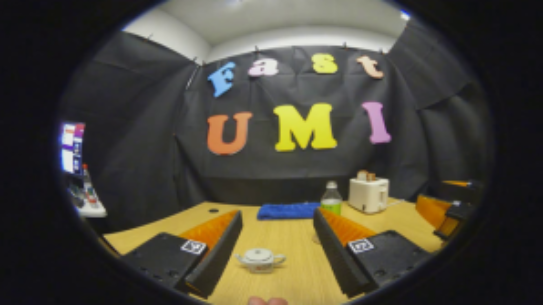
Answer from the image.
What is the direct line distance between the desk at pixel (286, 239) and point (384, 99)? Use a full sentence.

The vector from the desk at pixel (286, 239) to point (384, 99) has a length of 1.008 m.

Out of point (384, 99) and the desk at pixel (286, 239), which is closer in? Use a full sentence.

Looking at point (384, 99) and the desk at pixel (286, 239), what sits nearer the lens is the desk at pixel (286, 239).

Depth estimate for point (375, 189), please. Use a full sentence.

The z-distance from the camera to point (375, 189) is 0.418 m.

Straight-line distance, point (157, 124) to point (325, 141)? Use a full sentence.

From point (157, 124) to point (325, 141) it is 1.050 m.

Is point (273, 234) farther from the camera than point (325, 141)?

no

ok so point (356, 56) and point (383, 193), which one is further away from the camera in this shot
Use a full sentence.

Looking at point (356, 56) and point (383, 193), the one further back is point (356, 56).

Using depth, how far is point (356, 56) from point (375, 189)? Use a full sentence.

Between point (356, 56) and point (375, 189), the distance is 1.163 m.

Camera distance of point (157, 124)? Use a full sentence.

In this image, the depth of point (157, 124) is roughly 0.712 m.

